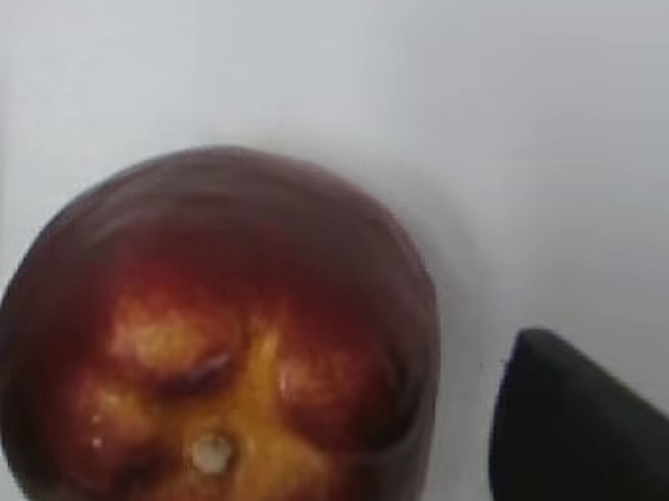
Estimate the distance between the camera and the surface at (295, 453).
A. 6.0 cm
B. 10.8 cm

B

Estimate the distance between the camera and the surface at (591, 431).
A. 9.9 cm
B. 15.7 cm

A

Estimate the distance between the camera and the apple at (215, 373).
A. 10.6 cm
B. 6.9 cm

A

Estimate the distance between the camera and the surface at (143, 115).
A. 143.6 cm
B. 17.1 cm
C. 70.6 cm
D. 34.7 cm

B

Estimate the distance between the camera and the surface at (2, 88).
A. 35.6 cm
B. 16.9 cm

B

